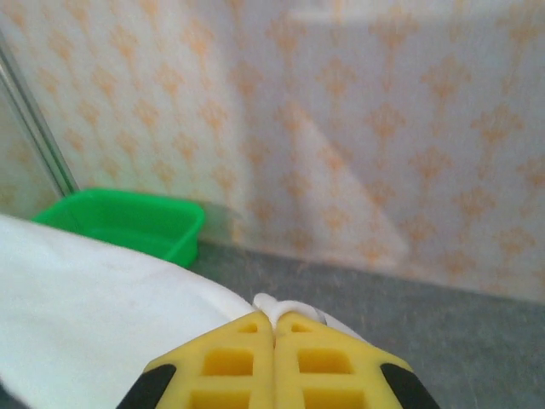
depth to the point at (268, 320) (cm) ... 8.3
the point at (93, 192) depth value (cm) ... 76.9
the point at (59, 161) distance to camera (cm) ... 76.6
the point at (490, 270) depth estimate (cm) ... 55.8
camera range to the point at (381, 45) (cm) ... 43.2
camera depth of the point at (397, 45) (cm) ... 42.7
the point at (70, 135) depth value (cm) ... 72.2
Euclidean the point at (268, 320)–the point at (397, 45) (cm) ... 44.3
